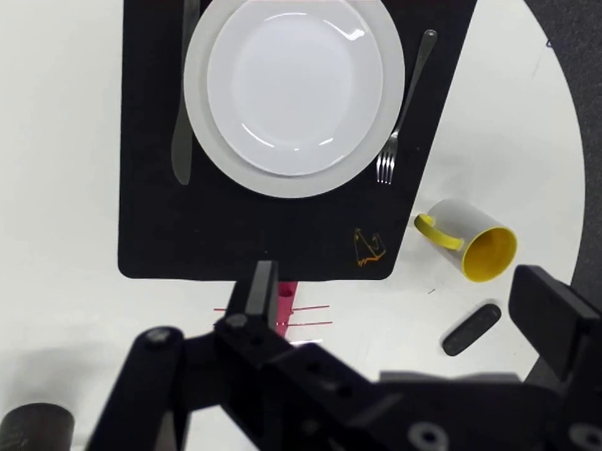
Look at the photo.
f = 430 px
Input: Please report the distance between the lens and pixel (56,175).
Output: 446 millimetres
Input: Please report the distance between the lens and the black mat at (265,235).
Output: 544 millimetres
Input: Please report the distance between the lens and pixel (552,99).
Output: 582 millimetres
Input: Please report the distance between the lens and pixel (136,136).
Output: 451 millimetres
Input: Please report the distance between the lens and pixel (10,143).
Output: 423 millimetres
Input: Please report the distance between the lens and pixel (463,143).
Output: 571 millimetres
